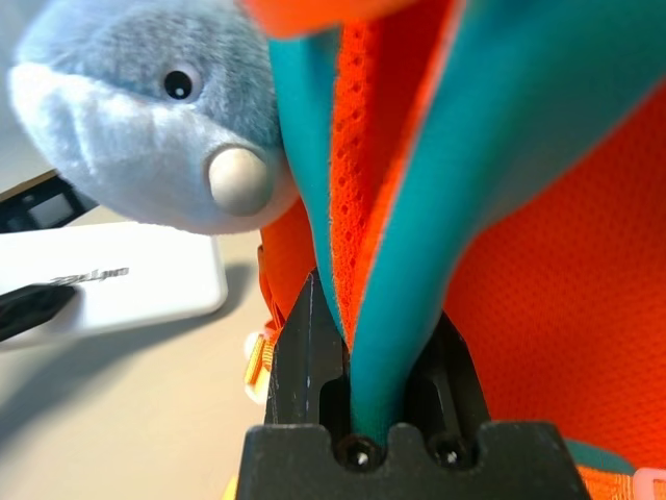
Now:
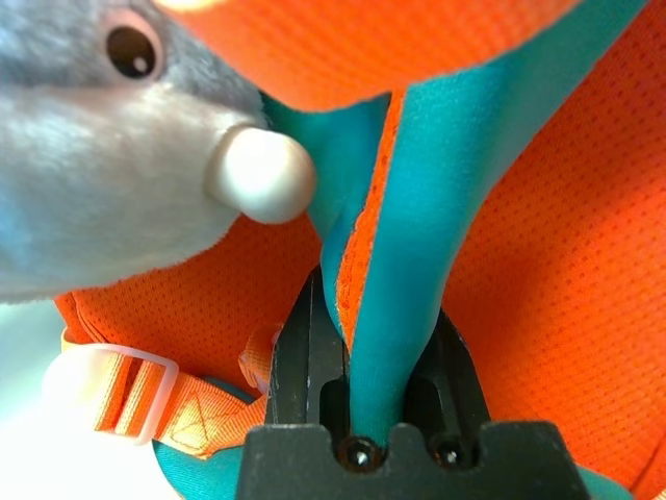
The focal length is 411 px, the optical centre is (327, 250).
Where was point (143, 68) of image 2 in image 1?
moved
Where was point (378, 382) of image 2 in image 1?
moved
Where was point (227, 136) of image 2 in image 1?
moved
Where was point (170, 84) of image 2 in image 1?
moved
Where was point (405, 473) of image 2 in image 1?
on the gripper
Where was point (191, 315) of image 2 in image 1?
out of view
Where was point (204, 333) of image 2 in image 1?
out of view
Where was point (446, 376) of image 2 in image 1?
on the gripper
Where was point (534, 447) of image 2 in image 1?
on the gripper
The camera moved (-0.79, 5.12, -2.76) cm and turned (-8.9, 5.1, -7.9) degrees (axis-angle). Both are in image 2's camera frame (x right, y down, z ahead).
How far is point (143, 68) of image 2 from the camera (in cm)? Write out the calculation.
In image 1: it moved, so can't triangulate
Depth: about 5.9 cm
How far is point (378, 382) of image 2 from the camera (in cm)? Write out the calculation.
In image 1: it moved, so can't triangulate
Depth: about 7.6 cm
